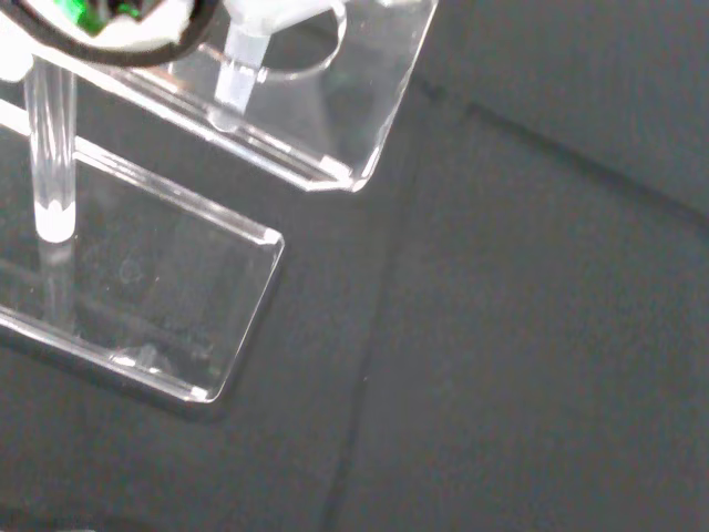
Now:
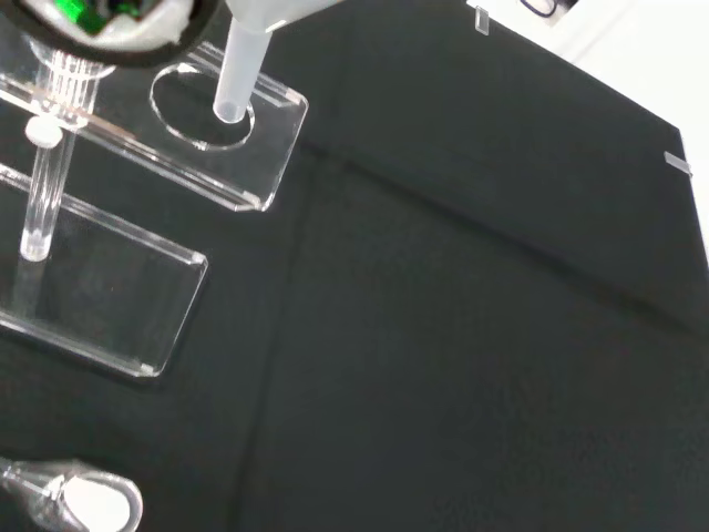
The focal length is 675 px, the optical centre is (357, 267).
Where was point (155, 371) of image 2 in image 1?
[211, 394]
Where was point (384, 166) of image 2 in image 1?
[518, 110]
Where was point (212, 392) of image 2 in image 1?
[286, 423]
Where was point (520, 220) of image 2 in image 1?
[696, 181]
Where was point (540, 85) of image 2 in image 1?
out of view
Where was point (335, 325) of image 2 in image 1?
[451, 327]
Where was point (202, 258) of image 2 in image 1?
[276, 237]
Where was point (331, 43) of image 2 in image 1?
out of view
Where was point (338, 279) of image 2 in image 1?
[456, 264]
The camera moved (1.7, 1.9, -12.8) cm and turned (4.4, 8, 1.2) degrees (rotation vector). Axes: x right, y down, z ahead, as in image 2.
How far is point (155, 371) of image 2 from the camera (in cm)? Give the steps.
Same point in image 1: (211, 394)
Lens distortion: small
Without the rotation = (211, 394) rotated by (-4.4, -8, -1.2) degrees = (108, 459)
Disparity in y = 459 - 371 = 88 px
Pixels from centre = 459 - 267 = 192 px
Depth = (focal length * move down - pixels from centre * move ahead) / disparity = (675 * 1.9 - 192 * (-12.8)) / 88 = (1282.5 - (-2457.6)) / 88 = 3740.1 / 88 = 42.5 cm
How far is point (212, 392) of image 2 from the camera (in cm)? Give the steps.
Same point in image 1: (286, 423)
Lens distortion: small
Without the rotation = (286, 423) rotated by (-4.4, -8, -1.2) degrees = (190, 486)
Disparity in y = 486 - 392 = 94 px
Pixels from centre = 486 - 267 = 219 px
Depth = (focal length * move down - pixels from centre * move ahead) / disparity = (675 * 1.9 - 219 * (-12.8)) / 94 = (1282.5 - (-2803.2)) / 94 = 4085.7 / 94 = 43.5 cm
